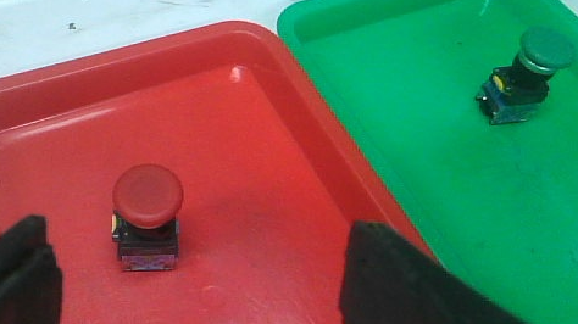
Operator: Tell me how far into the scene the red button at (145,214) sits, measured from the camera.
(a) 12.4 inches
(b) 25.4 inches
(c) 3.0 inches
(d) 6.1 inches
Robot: (a)
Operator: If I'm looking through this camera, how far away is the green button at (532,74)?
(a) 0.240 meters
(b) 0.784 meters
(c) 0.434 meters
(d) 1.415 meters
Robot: (c)
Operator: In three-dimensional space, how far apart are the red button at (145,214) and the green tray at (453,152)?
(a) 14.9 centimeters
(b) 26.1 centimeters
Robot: (b)
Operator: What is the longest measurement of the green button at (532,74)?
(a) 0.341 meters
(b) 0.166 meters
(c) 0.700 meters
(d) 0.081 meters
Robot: (d)
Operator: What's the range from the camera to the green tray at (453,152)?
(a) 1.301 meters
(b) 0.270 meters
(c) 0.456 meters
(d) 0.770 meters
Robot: (c)
